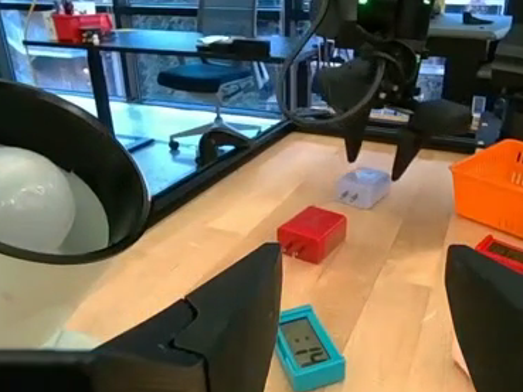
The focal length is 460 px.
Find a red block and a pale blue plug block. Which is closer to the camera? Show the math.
Red block: at (313, 232), depth ≈ 41.6 cm
Pale blue plug block: at (364, 184), depth ≈ 54.2 cm
Compare the depths: 41.6 < 54.2
Answer: red block
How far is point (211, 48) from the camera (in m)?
2.042
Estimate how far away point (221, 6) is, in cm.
296.2
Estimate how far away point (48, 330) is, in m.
0.206
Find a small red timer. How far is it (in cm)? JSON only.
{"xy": [503, 249], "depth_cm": 43.0}
